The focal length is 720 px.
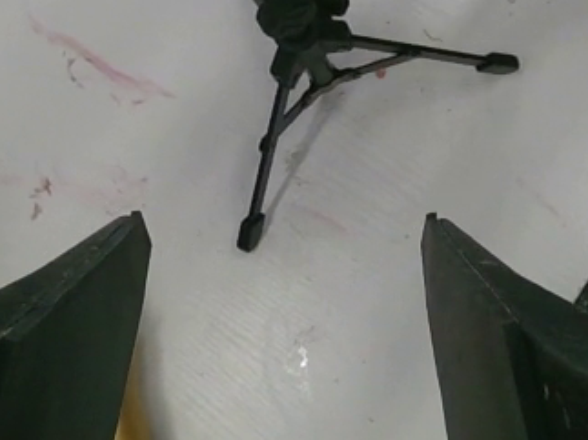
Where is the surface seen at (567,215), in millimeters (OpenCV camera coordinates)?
(148, -3, 383)

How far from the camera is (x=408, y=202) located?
396 mm

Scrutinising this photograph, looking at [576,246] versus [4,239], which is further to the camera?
[4,239]

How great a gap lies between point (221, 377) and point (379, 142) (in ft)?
0.511

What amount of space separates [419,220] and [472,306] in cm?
29.4

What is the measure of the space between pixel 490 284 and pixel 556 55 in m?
0.331

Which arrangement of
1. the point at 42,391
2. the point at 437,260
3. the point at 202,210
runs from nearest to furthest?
1. the point at 42,391
2. the point at 437,260
3. the point at 202,210

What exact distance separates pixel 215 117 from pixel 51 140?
10.1 centimetres

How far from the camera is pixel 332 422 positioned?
387 millimetres

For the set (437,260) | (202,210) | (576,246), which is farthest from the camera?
(202,210)

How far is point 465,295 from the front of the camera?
107 millimetres

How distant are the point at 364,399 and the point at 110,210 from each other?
0.179 metres

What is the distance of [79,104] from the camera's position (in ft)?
1.413

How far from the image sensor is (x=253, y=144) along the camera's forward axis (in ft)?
1.353

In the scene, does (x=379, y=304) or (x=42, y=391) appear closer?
(x=42, y=391)

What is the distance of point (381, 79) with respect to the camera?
1.335 ft

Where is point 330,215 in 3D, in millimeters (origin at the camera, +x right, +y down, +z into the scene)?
(21, -3, 401)

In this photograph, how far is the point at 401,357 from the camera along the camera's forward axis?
15.22 inches

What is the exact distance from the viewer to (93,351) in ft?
0.384

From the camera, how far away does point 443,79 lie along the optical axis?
40.2cm

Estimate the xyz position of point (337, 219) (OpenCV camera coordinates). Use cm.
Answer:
(2.5, -0.1, 40.0)

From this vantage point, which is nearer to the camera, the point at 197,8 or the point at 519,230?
the point at 519,230

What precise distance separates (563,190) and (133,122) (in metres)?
0.249
